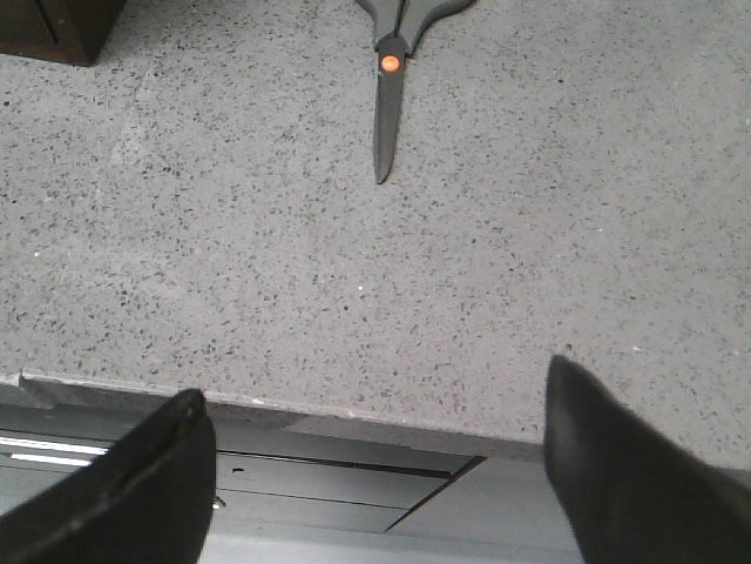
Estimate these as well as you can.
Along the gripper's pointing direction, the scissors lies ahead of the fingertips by 28.5 cm.
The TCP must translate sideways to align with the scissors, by 1.2 cm right.
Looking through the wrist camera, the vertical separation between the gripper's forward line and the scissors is 8.8 cm up.
